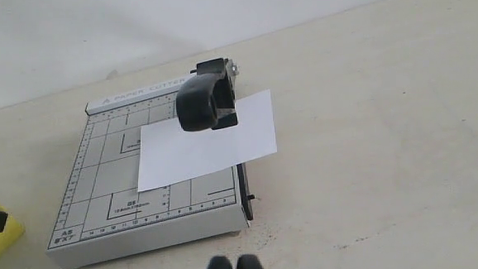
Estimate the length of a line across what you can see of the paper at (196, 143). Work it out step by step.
Physical size ≈ 13.8 cm
Endpoints: (140, 160), (273, 121)
Apparent size = √((273 − 140)² + (160 − 121)²) = 139 px
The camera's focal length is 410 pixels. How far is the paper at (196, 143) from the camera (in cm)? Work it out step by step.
Depth = focal length × physical size / apparent size = 410 × 13.8 / 139 = 40.7 cm
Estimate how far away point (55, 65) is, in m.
0.63
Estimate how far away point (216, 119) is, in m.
0.20
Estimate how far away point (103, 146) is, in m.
0.44
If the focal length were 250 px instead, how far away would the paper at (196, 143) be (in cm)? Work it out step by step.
Depth = focal length × physical size / apparent size = 250 × 13.8 / 139 = 24.8 cm
